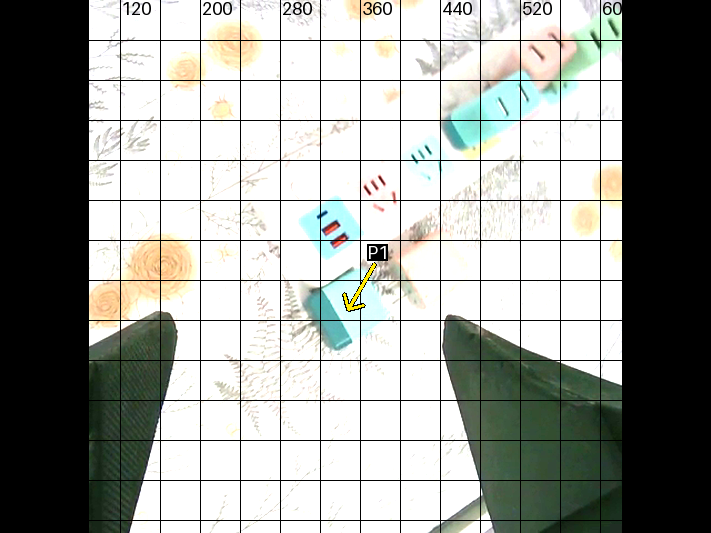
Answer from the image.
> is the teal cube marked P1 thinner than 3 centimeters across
No.
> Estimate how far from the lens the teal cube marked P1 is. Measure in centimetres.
Approx. 28.7 centimeters.
